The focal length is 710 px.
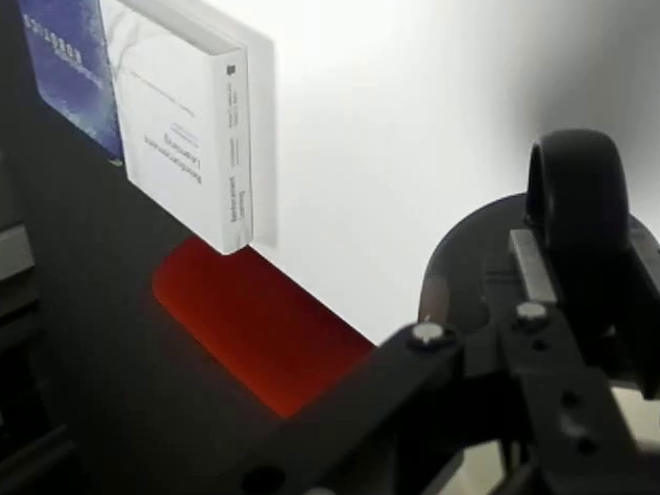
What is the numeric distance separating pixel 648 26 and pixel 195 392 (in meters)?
3.212

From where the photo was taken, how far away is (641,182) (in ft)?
1.348

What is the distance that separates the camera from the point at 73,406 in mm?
5337

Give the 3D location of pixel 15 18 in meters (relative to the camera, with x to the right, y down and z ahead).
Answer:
(-1.255, -0.937, 3.070)

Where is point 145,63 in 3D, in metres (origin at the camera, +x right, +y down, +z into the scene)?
(-0.180, -0.185, 0.738)

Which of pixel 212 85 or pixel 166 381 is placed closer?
pixel 212 85

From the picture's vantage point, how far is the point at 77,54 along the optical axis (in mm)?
849

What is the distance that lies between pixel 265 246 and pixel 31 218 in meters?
3.631

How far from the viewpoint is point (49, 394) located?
18.657ft

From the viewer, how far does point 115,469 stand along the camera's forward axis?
17.217 ft

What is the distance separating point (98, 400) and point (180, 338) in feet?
5.923

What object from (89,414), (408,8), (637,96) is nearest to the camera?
(637,96)

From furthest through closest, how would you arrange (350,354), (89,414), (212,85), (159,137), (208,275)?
(89,414) > (208,275) > (350,354) > (159,137) > (212,85)

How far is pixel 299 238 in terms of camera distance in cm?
73.8

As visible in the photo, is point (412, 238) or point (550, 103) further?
point (412, 238)

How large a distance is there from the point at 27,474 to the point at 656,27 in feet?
19.853

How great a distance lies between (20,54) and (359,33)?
303.3cm

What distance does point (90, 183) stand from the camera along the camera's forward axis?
3.251 meters

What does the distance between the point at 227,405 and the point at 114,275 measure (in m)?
0.858

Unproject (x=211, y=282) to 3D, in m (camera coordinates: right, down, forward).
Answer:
(-0.153, 0.046, 0.994)

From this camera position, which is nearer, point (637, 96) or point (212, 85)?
point (637, 96)

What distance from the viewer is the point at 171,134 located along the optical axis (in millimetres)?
763

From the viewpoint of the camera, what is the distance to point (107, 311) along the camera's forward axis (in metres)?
3.852
